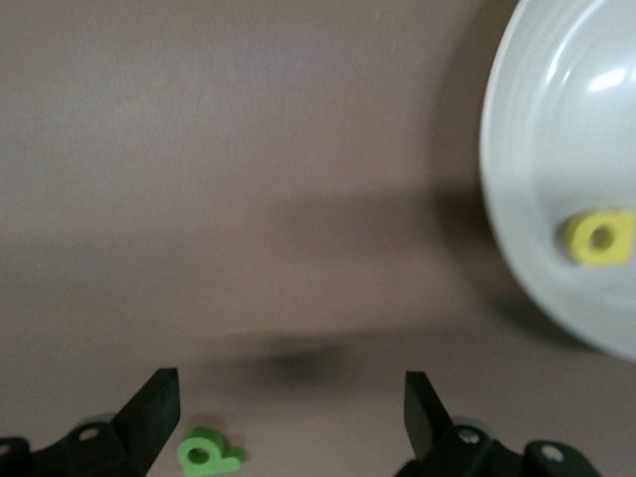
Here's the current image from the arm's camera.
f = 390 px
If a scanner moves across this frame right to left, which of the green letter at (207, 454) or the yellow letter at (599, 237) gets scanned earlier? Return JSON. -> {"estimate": "the yellow letter"}
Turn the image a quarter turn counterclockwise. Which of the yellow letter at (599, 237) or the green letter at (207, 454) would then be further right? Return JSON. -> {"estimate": "the green letter"}
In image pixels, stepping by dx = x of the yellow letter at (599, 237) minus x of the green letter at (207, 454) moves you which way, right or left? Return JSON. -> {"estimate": "right"}
